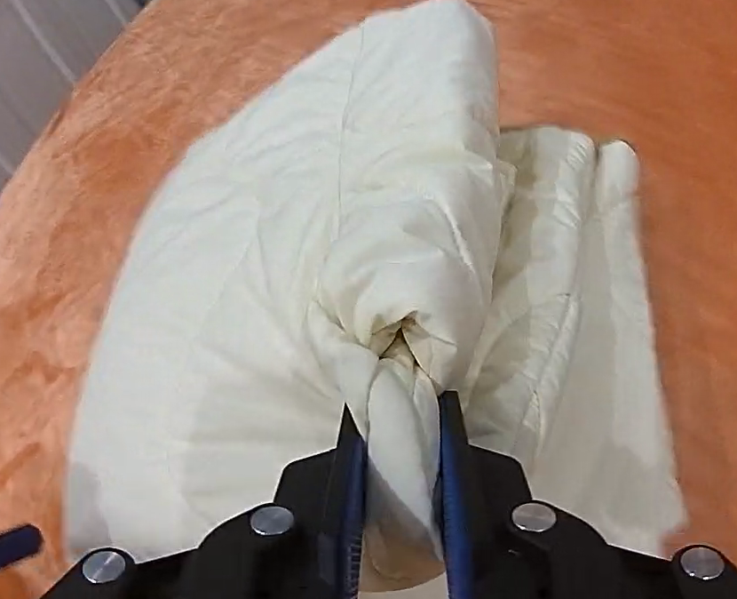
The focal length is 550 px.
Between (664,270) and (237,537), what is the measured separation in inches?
11.08

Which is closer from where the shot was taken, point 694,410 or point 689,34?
point 694,410

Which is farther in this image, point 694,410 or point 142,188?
point 142,188

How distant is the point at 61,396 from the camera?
39.5 centimetres

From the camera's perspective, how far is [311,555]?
79 mm

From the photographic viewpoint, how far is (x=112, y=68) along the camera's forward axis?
2.699 feet

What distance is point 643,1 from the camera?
43.5 cm

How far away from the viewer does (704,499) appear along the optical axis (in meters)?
0.209

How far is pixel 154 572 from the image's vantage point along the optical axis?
76mm

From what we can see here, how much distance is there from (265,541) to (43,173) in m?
0.767

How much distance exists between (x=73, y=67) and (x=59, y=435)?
1.576m

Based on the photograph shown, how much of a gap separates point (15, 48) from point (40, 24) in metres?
0.144

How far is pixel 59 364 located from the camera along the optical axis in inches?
16.48

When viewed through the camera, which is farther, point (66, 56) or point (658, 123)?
point (66, 56)

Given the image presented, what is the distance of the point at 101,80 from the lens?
2.629ft

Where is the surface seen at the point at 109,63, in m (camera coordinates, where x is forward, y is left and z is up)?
(0.847, 0.473, 0.416)

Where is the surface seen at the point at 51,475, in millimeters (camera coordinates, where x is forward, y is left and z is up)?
(346, 237, -131)
